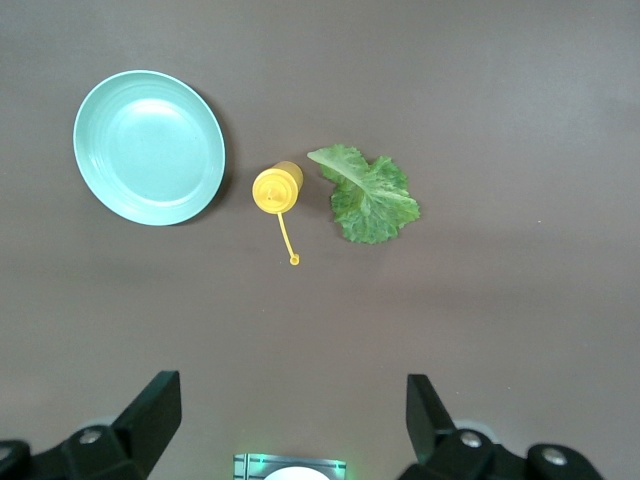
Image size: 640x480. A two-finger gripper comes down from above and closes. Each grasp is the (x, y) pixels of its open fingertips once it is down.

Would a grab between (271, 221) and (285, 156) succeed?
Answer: Yes

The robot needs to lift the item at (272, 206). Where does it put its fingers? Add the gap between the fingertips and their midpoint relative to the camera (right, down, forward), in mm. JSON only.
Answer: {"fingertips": [[252, 168], [301, 209]], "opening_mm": 68, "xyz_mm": [-48, -56, 416]}

